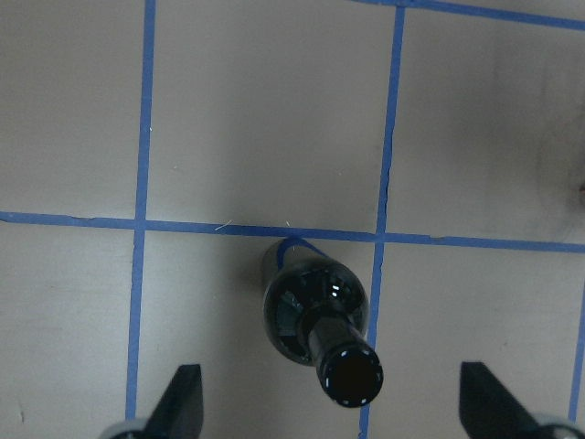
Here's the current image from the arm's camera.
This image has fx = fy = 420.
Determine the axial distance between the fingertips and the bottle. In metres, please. Around 0.093 m forward.
